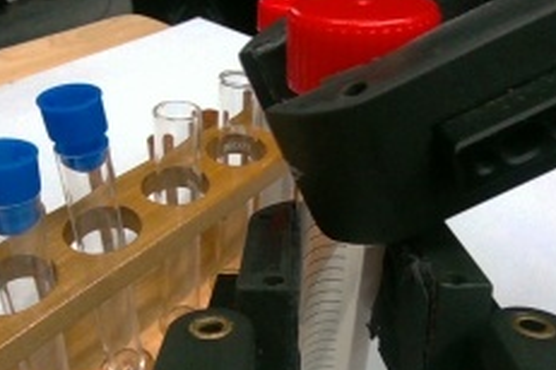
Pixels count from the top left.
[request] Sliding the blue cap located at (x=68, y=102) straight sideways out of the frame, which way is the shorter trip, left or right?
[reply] Left.
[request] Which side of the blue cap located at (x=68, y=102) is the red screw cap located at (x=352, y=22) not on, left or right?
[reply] Left.
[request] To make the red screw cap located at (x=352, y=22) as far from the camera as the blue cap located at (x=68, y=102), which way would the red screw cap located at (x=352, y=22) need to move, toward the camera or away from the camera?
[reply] Away from the camera.
